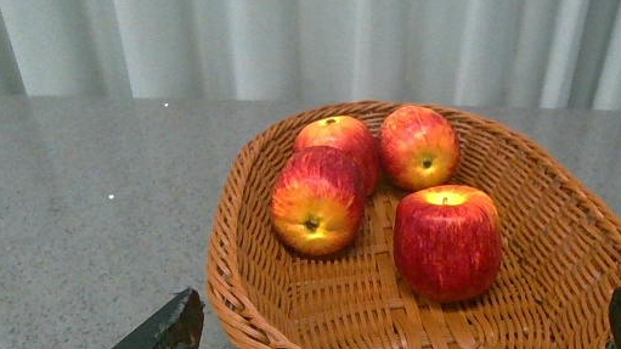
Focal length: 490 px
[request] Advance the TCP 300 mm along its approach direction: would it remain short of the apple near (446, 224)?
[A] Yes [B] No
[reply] B
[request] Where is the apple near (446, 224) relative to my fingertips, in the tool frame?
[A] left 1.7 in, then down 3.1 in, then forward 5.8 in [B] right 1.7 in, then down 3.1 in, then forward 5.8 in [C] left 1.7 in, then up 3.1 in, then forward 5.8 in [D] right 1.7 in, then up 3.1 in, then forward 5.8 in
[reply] B
